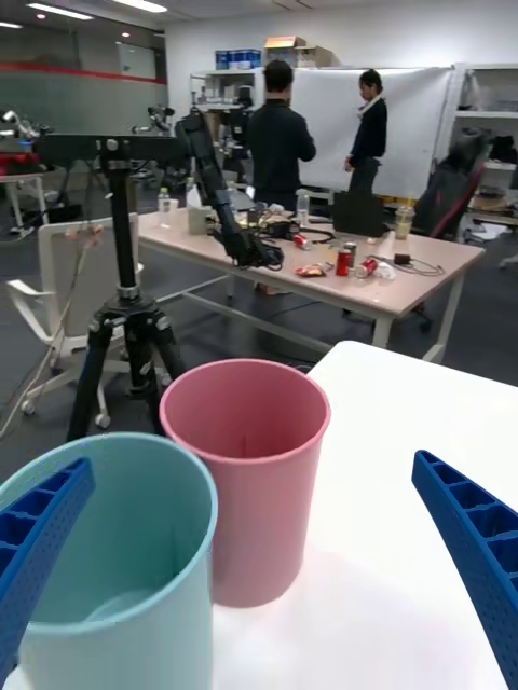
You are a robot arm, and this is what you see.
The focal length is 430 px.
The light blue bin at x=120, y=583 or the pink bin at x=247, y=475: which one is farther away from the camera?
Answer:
the light blue bin
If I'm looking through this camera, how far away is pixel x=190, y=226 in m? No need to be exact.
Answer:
around 2.2 meters
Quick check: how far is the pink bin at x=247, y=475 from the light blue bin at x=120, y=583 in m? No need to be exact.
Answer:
around 0.2 meters
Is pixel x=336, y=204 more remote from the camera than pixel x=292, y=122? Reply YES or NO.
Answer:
NO
